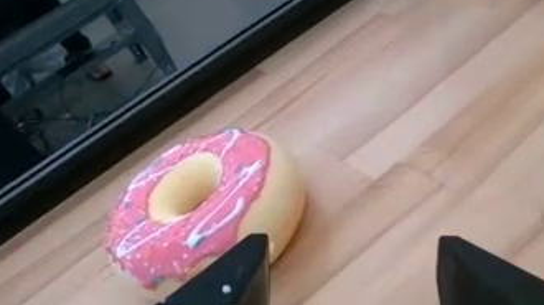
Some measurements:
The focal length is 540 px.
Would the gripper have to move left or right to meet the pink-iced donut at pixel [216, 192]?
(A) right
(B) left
(B)
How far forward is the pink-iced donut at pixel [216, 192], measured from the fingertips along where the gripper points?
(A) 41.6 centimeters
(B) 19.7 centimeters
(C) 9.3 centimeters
(C)
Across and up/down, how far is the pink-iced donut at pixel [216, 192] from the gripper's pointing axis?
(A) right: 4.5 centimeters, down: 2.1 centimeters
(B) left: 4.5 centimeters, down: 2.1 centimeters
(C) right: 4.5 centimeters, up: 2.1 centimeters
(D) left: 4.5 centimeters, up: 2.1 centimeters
(B)
